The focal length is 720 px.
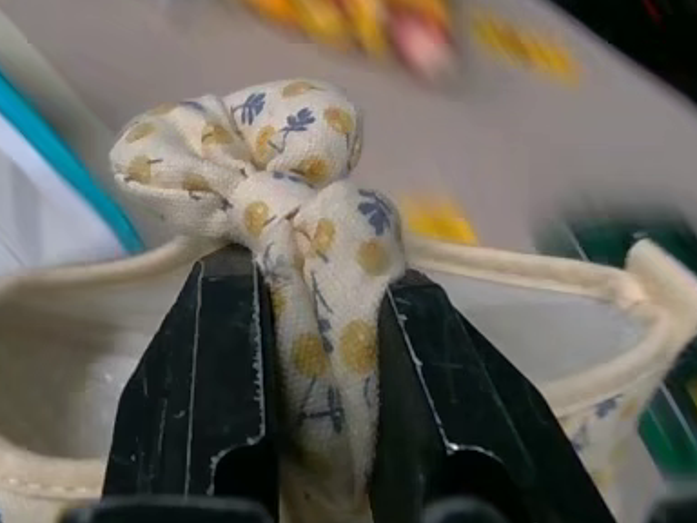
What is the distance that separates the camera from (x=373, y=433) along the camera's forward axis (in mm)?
83

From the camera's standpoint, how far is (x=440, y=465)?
6.8cm

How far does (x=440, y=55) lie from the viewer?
46.6 centimetres

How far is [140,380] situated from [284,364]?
0.02 meters

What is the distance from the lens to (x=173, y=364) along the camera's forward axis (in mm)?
71

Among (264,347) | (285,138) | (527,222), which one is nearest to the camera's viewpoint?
(264,347)

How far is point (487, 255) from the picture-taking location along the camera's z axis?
0.450ft

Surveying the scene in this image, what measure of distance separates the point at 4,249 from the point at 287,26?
240 millimetres

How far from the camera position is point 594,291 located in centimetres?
13.7

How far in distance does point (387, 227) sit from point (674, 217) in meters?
0.40

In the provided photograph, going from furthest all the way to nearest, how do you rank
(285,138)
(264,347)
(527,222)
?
(527,222), (285,138), (264,347)

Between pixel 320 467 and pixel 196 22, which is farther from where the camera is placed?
pixel 196 22

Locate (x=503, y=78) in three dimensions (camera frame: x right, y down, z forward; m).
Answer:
(0.101, -0.120, 0.485)

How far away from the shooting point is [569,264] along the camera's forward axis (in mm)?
138

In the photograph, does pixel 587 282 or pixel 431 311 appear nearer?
pixel 431 311

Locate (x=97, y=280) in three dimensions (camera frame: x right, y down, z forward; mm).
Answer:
(-42, 3, 117)

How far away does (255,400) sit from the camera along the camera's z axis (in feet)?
0.22

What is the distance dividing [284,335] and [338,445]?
0.01m

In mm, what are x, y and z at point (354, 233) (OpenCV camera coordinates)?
(1, -3, 88)

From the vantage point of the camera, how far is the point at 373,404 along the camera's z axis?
82mm

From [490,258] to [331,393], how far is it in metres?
0.06

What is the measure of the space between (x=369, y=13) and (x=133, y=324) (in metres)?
0.37

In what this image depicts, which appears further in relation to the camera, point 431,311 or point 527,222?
point 527,222
